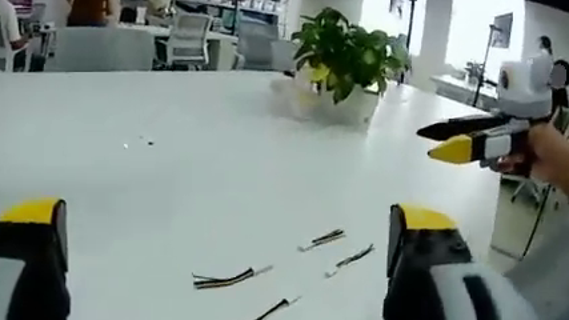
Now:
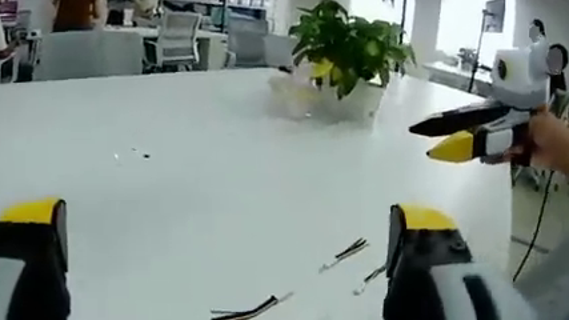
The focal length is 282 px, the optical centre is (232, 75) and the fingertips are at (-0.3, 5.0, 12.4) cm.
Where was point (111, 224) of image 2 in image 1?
[113, 202]
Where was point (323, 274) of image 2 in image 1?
[298, 255]
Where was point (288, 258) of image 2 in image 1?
[269, 238]
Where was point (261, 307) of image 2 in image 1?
[239, 276]
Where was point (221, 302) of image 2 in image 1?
[204, 269]
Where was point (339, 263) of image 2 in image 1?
[315, 247]
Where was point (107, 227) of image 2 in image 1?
[109, 204]
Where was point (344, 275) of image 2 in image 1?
[318, 258]
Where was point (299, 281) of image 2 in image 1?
[276, 258]
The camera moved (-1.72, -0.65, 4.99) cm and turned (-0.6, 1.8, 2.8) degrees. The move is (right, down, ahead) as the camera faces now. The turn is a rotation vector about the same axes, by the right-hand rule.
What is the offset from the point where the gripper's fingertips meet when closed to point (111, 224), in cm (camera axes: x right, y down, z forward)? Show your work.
Same point in image 1: (113, 202)
Lens distortion: too large to triangulate
Estimated depth ~ 29.5 cm
Right of the camera ~ -15.3 cm
Down from the camera ~ 18.7 cm
From the fingertips = (right, down, depth) - fingertips = (-15.3, 18.7, 29.5) - (-0.3, 5.0, 12.4) = (-15.0, 13.7, 17.1) cm
Would the fingertips close on that exact spot? no
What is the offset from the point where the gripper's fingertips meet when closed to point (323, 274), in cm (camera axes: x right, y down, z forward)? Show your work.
Same point in image 1: (298, 255)
Lens distortion: too large to triangulate
Estimated depth ~ 24.6 cm
Right of the camera ~ 10.1 cm
Down from the camera ~ 22.1 cm
From the fingertips = (right, down, depth) - fingertips = (10.1, 22.1, 24.6) - (-0.3, 5.0, 12.4) = (10.4, 17.1, 12.2) cm
Would the fingertips close on that exact spot? no
